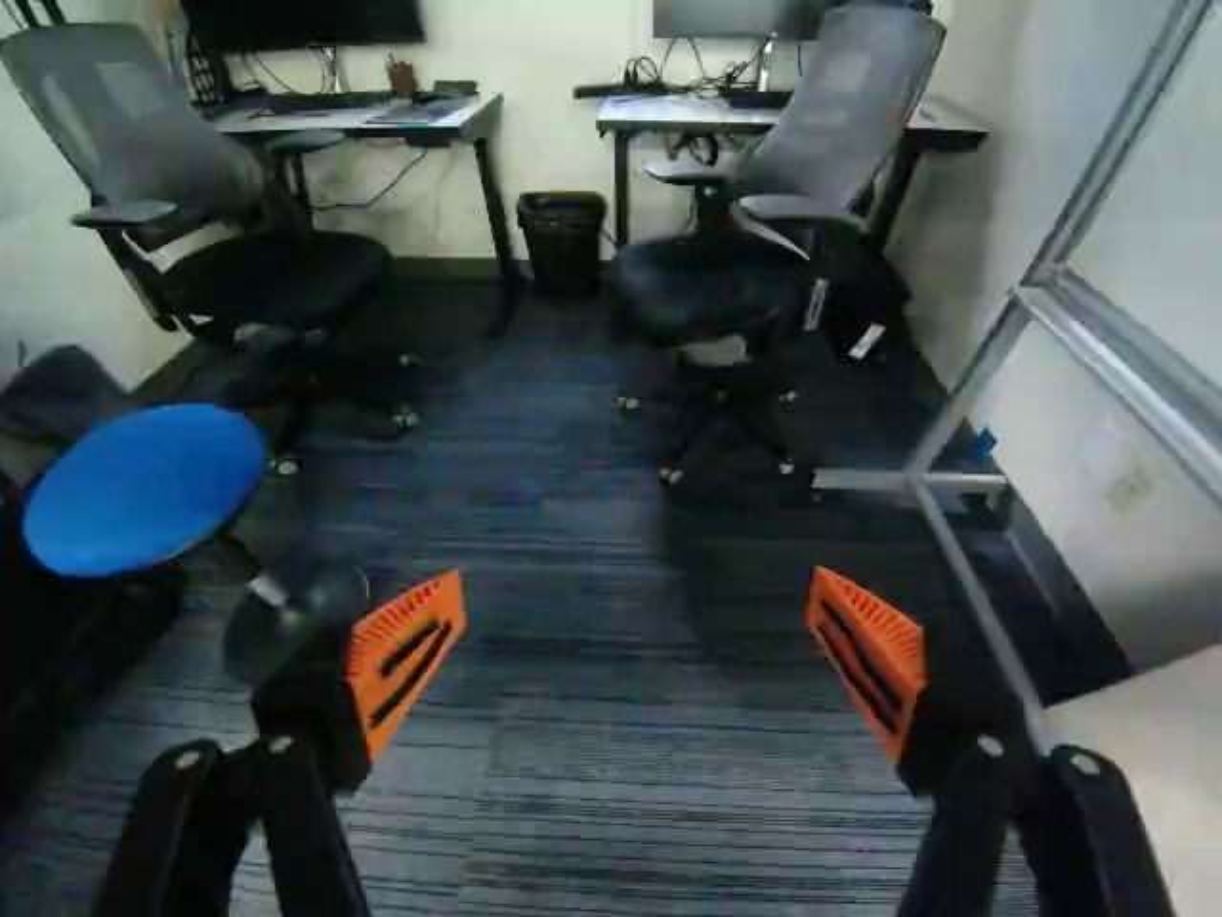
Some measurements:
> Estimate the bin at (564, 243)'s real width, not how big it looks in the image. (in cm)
30.7
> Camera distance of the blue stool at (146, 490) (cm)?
65.8
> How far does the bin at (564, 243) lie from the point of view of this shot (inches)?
77.0
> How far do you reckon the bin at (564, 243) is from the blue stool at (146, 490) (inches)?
67.4
